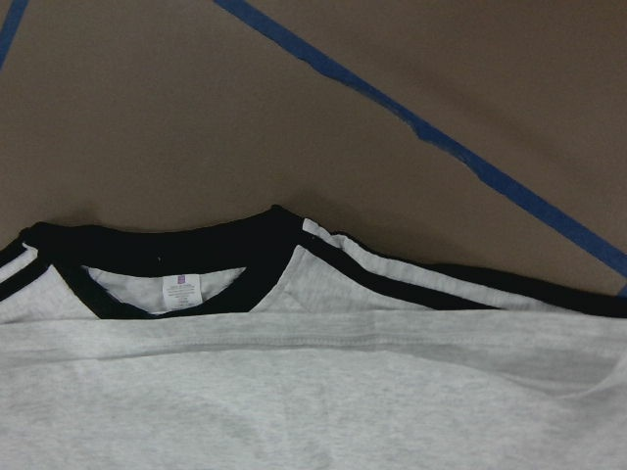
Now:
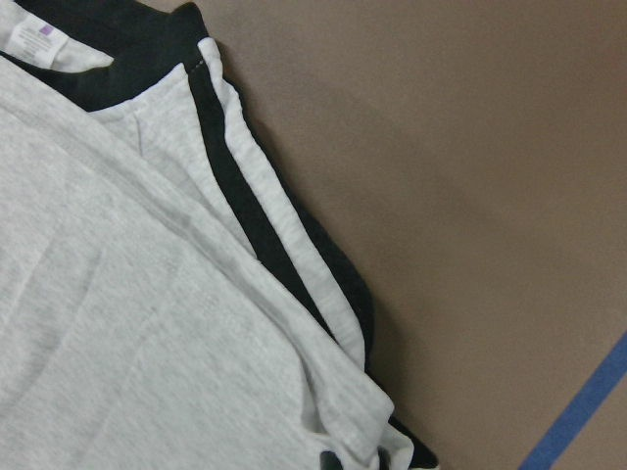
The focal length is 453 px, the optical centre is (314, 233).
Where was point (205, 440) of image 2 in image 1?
out of view
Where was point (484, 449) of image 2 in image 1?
out of view
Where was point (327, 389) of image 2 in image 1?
out of view
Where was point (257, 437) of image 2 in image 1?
out of view
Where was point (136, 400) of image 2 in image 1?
out of view
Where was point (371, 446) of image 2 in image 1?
out of view
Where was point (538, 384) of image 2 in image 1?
out of view
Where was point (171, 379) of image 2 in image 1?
out of view
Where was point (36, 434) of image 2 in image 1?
out of view
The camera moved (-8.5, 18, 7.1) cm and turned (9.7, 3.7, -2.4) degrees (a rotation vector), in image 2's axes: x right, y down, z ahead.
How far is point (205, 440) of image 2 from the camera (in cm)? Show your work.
Same point in image 1: out of view, so can't triangulate
Depth by eye: about 20.1 cm
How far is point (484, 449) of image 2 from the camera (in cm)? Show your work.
Same point in image 1: out of view, so can't triangulate
Depth by eye: about 19.1 cm
